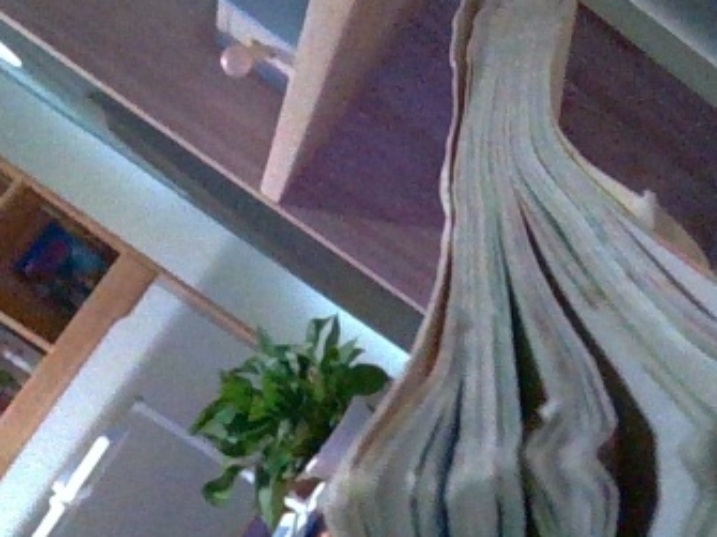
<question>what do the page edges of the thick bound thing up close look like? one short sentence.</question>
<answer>they look wavy and layered, with lots of uneven lines running along them.</answer>
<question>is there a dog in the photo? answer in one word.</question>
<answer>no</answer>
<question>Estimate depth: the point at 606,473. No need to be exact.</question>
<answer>6 cm</answer>
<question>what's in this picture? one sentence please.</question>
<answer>a tilted, grainy indoor view shows a thick, worn stack of bound pages up close, with a leafy green plant, a pale wall and wooden shelving behind it.</answer>
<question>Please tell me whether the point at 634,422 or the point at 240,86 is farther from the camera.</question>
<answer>the point at 240,86</answer>
